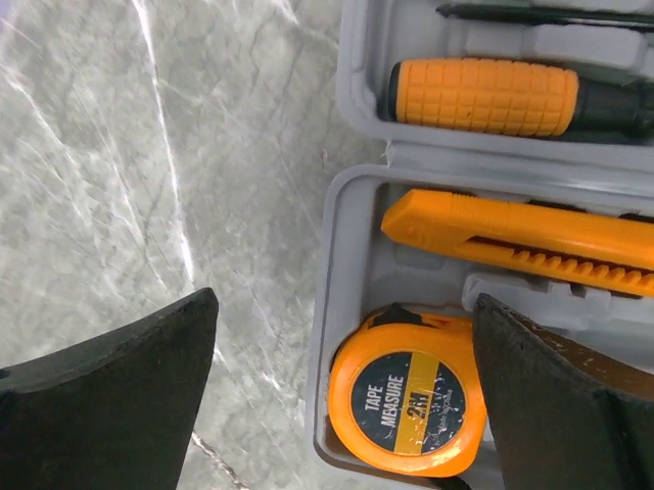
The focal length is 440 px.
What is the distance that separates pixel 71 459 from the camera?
0.077 meters

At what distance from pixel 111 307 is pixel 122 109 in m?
0.089

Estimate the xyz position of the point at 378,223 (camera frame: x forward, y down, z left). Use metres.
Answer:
(0.156, -0.008, -0.019)

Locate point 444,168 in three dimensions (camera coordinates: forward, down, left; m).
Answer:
(0.136, -0.024, -0.037)

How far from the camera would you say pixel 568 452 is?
75 mm

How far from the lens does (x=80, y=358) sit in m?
0.090

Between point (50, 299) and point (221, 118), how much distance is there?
12.4cm

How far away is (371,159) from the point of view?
164 millimetres

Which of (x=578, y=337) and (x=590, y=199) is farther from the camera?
(x=578, y=337)

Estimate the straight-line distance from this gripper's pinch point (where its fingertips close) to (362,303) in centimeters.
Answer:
1.1

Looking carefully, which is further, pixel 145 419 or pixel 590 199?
pixel 590 199

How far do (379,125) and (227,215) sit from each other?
0.078 metres

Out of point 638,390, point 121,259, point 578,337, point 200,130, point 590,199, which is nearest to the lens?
point 638,390

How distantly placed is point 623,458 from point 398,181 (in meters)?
0.099

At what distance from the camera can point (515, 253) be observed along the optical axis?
13.9 centimetres

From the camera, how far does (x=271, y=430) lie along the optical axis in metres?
0.204

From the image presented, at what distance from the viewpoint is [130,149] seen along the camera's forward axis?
0.617 feet

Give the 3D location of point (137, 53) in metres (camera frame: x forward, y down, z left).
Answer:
(0.177, -0.075, 0.073)

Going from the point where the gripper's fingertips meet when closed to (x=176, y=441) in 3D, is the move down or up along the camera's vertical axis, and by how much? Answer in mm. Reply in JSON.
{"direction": "down", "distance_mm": 33}

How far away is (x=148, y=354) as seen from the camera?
10.3 centimetres

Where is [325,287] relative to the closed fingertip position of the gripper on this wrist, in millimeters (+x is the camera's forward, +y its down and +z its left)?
(5, -4, 6)

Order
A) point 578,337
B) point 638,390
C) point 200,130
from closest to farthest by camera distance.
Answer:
point 638,390 < point 578,337 < point 200,130

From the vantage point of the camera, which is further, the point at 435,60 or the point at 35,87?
the point at 35,87

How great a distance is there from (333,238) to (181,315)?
0.184 feet

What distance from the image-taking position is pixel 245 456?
211 mm

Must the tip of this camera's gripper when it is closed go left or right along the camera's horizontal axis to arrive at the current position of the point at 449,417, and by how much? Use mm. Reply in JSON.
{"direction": "right", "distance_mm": 37}

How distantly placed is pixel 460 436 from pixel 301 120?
0.128 metres
